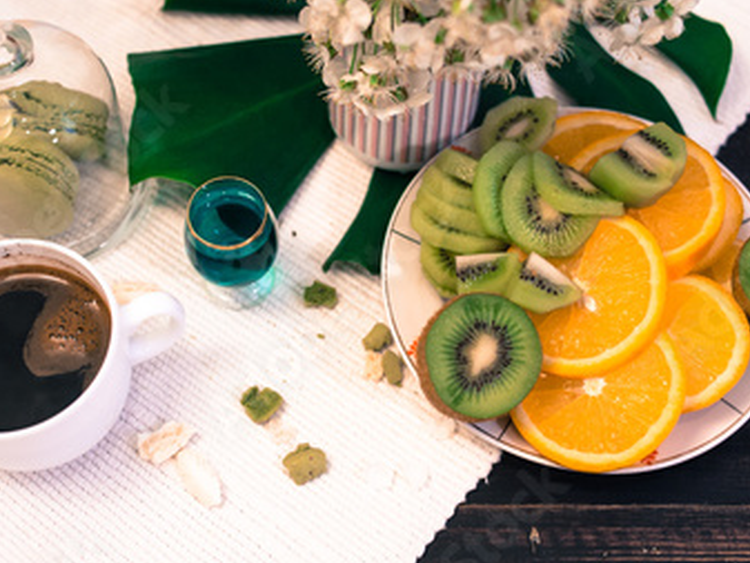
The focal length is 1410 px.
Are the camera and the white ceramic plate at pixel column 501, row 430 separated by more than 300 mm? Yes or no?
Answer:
yes
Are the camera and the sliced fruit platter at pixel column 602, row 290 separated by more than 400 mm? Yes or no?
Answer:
yes
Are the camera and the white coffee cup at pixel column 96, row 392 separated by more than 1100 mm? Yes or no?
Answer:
no
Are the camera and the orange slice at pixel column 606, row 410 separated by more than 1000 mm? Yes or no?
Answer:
no
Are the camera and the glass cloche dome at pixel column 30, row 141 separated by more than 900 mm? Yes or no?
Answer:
no
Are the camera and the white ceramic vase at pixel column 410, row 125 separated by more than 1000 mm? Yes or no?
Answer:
no
